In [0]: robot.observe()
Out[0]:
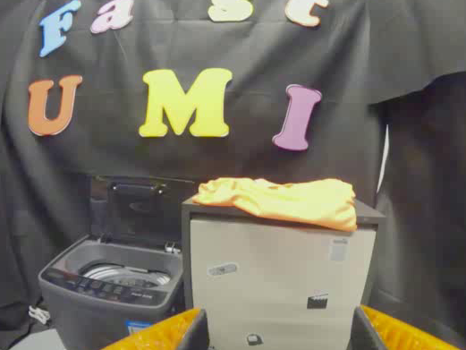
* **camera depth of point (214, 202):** 51.9 centimeters
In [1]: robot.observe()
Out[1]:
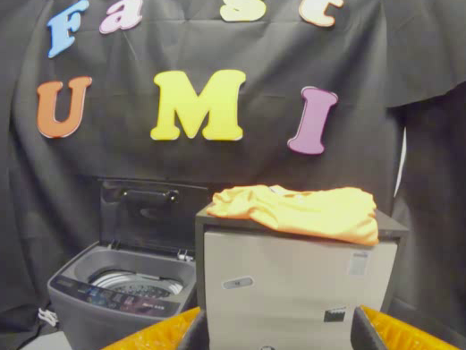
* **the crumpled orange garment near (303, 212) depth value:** 50.4 centimeters
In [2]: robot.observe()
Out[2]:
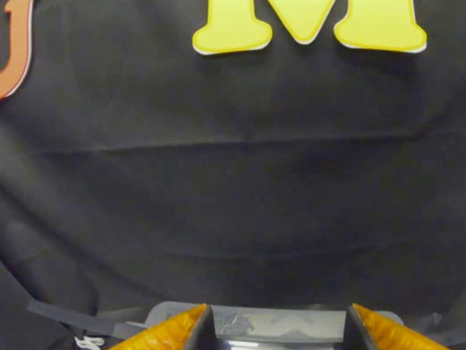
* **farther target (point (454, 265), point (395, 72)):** point (454, 265)
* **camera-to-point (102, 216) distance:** 63.4 centimeters
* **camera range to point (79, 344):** 91.7 centimeters
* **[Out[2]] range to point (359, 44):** 37.2 centimeters
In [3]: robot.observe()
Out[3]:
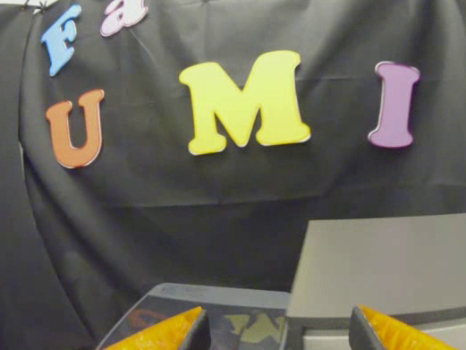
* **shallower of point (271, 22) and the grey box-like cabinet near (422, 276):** the grey box-like cabinet near (422, 276)
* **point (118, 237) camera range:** 101.9 centimeters
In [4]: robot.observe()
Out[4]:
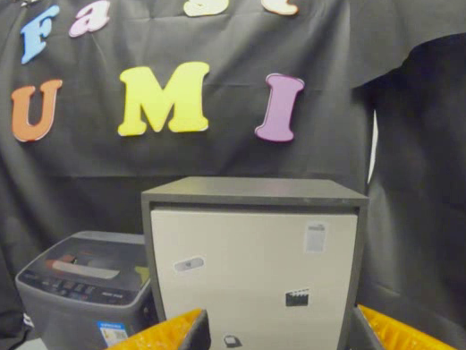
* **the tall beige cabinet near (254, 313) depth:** 50.1 centimeters
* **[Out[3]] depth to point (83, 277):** 107.2 centimeters
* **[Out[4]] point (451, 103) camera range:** 52.8 centimeters
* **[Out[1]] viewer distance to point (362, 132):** 102.1 centimeters
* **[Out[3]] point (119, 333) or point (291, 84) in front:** point (119, 333)
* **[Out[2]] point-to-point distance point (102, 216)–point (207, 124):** 37.0 centimeters
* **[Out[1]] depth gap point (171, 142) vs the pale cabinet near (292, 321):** 61.5 centimeters
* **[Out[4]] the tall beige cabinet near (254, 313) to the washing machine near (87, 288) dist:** 39.5 centimeters
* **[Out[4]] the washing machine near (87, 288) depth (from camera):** 56.2 centimeters
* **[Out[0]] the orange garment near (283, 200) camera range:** 55.3 centimeters
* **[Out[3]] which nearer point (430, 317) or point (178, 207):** point (430, 317)
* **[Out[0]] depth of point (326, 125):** 111.3 centimeters
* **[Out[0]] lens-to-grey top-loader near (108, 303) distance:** 54.7 centimeters
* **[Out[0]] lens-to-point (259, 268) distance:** 52.7 centimeters
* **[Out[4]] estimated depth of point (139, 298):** 54.6 centimeters
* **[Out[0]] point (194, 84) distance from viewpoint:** 110.5 centimeters
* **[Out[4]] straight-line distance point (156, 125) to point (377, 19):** 90.4 centimeters
